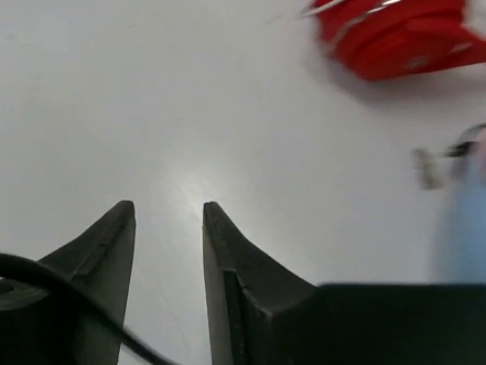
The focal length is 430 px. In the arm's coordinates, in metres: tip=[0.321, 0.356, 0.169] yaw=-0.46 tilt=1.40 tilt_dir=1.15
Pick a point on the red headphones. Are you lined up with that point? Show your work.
Red headphones: pixel (390, 15)
Where the gripper would land if it went straight down: (227, 300)
Error right in the image: about 0.118 m
Error up in the image: about 0.149 m
Image right, in the arm's axes = (cos(yaw), sin(yaw)) = (cos(-0.46), sin(-0.46)) = (0.896, -0.444)
Image up, in the arm's axes = (-sin(yaw), cos(yaw)) = (0.444, 0.896)
Move = error right * image right + error up * image up = 0.118 * (0.896, -0.444) + 0.149 * (0.444, 0.896) = (0.172, 0.081) m
Goal = tip + move = (0.321, 0.356) + (0.172, 0.081) = (0.493, 0.437) m
Length of the move = sqrt(0.172^2 + 0.081^2) = 0.190 m
Lined up (within 0.02 m)? 0.190 >= 0.02, so no
